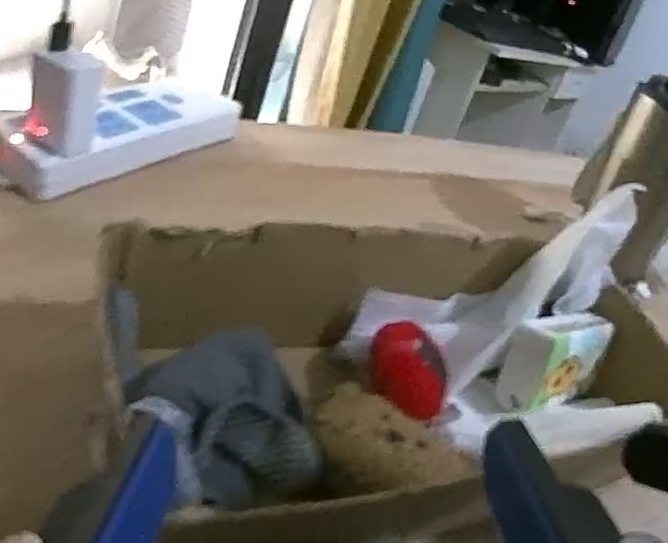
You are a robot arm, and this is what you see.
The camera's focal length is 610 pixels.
depth from camera for the surface at (491, 32)
In cm, please. Return JSON.

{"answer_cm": 130.0}

depth from camera for the cardboard box seen at (290, 244)
In cm, please. Return JSON.

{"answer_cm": 26.0}

depth from camera for the surface at (350, 68)
In cm, please. Return JSON.

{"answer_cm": 103.1}

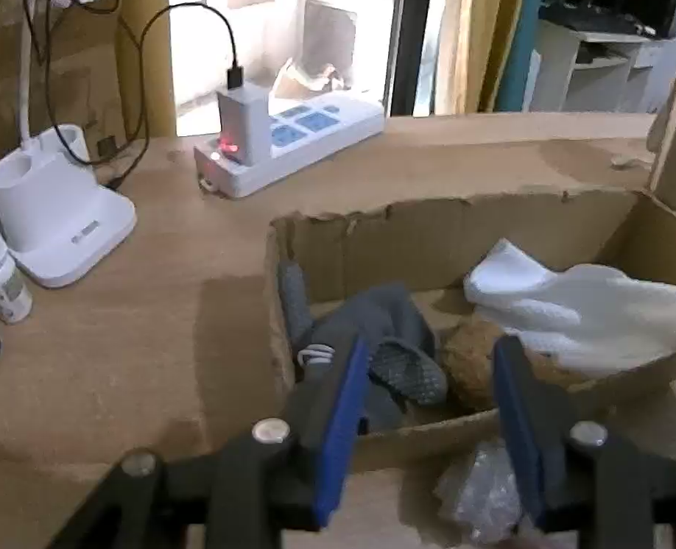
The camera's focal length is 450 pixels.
depth from camera for the power strip seen at (288, 146)
In cm, please. Return JSON.

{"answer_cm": 37.9}

depth from camera for the white lamp seen at (55, 215)
In cm, please. Return JSON.

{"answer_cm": 29.8}

depth from camera for the low cardboard box seen at (464, 224)
In cm, please. Return JSON.

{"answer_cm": 25.9}

